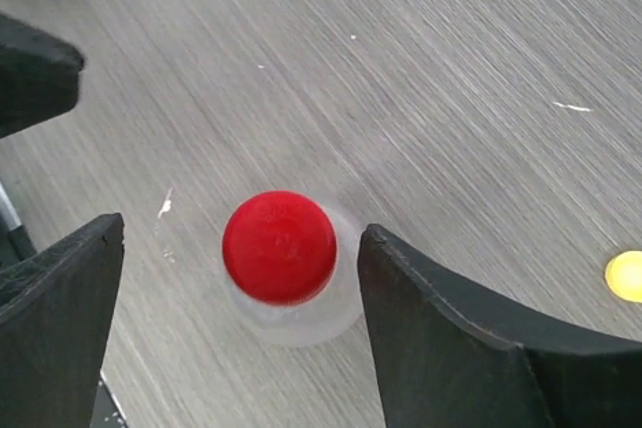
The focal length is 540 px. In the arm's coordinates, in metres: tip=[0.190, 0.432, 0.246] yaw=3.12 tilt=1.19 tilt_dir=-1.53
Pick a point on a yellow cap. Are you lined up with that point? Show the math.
Yellow cap: pixel (637, 279)
Going straight down, the gripper lands at: (237, 232)
Gap right in the image ≈ 0.210 m
Gap up in the image ≈ 0.008 m (measured parallel to the ground, though from here the point appears below the landing spot)
Image right, in the arm's axes = (cos(yaw), sin(yaw)) = (cos(3.12), sin(3.12)) = (-1.000, 0.022)
Image up, in the arm's axes = (-sin(yaw), cos(yaw)) = (-0.022, -1.000)
Move = gap right × image right + gap up × image up = 0.210 × (-1.000, 0.022) + 0.008 × (-0.022, -1.000) = (-0.210, -0.003) m
Target = tip + move = (0.190, 0.432) + (-0.210, -0.003) = (-0.020, 0.429) m
Length of the move = √((-0.210)² + (-0.003)²) = 0.210 m
Lined up (within 0.02 m)? 0.210 ≥ 0.02, so no
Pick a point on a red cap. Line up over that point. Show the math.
Red cap: pixel (280, 240)
Going straight down, the gripper lands at: (237, 232)
Gap right in the image ≈ 0.013 m
Gap up in the image ≈ -0.003 m
Image right, in the arm's axes = (cos(yaw), sin(yaw)) = (cos(3.12), sin(3.12)) = (-1.000, 0.022)
Image up, in the arm's axes = (-sin(yaw), cos(yaw)) = (-0.022, -1.000)
Move = gap right × image right + gap up × image up = 0.013 × (-1.000, 0.022) + (-0.003) × (-0.022, -1.000) = (-0.013, 0.003) m
Target = tip + move = (0.190, 0.432) + (-0.013, 0.003) = (0.177, 0.435) m
Length of the move = √((-0.013)² + 0.003²) = 0.013 m
Already lined up (within 0.02 m)? 0.013 < 0.02, so yes
